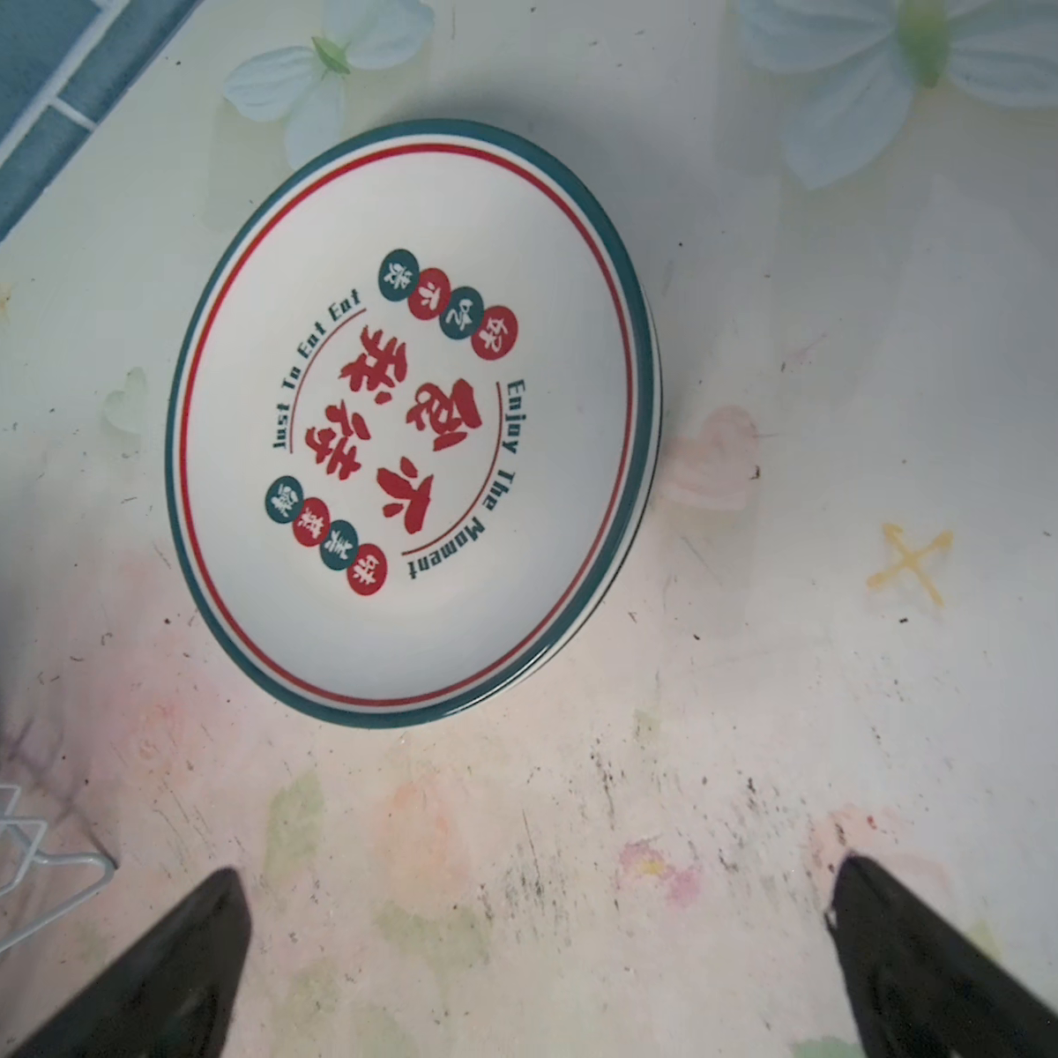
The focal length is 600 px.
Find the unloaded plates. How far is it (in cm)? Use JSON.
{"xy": [414, 422], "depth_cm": 23.1}
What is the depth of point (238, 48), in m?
0.298
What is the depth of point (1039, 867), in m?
0.166
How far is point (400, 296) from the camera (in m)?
0.230
